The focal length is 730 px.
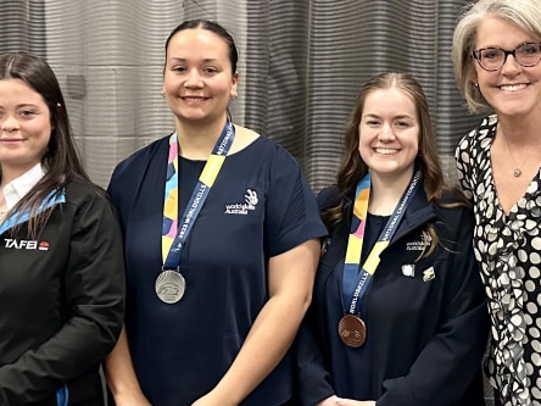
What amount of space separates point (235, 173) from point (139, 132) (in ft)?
1.96

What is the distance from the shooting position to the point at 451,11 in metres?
2.18

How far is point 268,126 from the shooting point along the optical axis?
223 cm

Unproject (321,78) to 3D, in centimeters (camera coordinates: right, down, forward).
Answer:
(15, -37, 219)

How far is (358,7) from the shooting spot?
84.9 inches

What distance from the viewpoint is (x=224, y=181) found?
1694 mm

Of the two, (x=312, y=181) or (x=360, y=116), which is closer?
(x=360, y=116)

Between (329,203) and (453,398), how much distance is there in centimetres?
55

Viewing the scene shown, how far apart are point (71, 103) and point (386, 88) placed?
3.18 ft

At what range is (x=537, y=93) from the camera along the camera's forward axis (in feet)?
5.09

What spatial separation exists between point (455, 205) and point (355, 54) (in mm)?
658

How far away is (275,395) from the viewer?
169 centimetres

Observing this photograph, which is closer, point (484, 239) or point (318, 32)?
point (484, 239)

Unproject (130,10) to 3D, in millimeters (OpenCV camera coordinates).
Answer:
(-411, -567, 2162)

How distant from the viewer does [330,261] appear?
68.9 inches

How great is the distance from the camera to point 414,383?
1.59m

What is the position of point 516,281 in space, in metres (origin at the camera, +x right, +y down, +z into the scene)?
(0.51, 0.16, 1.53)

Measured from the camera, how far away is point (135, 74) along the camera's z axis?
2179 mm

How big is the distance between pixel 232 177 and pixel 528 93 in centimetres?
67

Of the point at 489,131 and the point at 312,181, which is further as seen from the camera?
the point at 312,181

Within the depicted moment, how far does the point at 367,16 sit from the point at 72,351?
1.27 metres
